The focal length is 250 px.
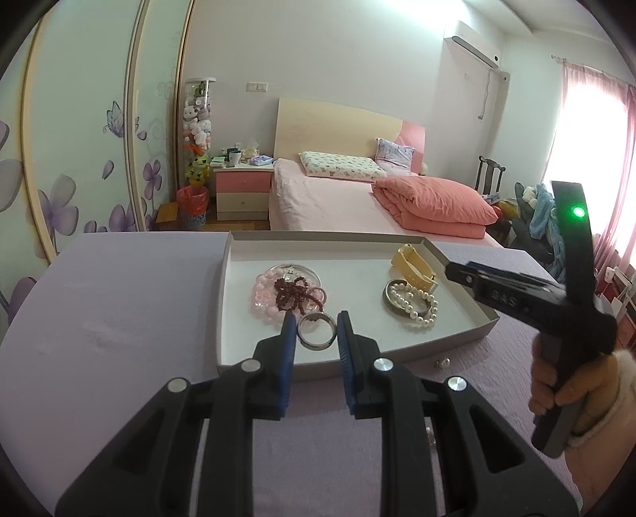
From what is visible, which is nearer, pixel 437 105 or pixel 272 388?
pixel 272 388

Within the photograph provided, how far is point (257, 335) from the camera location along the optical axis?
0.227 metres

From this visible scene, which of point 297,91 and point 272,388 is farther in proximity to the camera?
point 297,91

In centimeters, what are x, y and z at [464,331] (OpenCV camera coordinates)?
(15.8, 7.7, 22.0)

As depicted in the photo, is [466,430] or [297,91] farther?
[297,91]

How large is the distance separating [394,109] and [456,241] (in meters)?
1.544

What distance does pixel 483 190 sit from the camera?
86.63 inches

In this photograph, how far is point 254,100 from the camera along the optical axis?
1687 millimetres

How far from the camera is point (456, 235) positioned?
4.134 ft

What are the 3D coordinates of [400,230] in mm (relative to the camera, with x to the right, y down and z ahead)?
(432, -151, 1220)

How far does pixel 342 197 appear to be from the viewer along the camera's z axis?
145.2 centimetres

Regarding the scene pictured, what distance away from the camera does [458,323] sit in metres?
0.277

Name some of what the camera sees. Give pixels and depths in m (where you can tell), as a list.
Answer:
- shiny metal ring (317, 332)
- shallow white cardboard tray (235, 278): 0.287 m

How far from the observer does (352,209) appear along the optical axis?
132.9 centimetres

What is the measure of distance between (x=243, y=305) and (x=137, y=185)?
1.361m

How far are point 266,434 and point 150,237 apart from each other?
1.138 feet

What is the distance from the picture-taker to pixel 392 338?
0.248 m

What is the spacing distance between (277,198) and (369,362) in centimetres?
150.9
